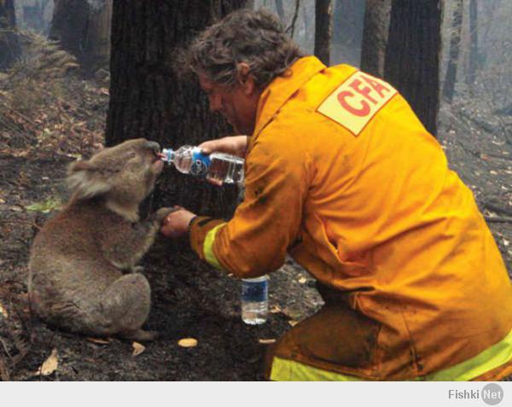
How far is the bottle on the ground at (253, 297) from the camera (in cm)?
459.4
